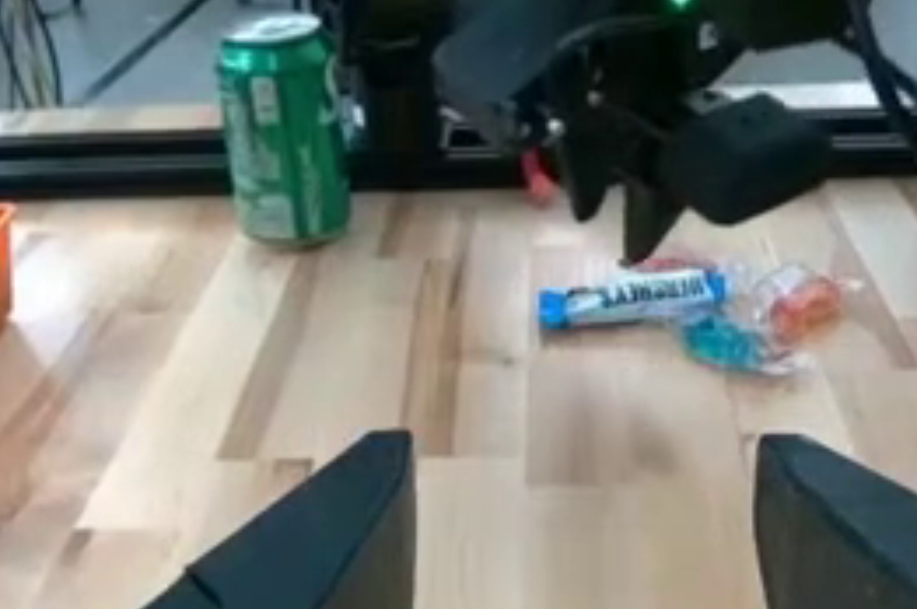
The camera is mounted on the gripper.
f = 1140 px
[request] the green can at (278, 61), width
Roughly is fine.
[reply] 61 millimetres
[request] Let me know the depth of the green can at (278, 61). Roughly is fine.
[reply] 600 millimetres
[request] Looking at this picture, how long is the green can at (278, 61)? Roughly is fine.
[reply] 126 millimetres
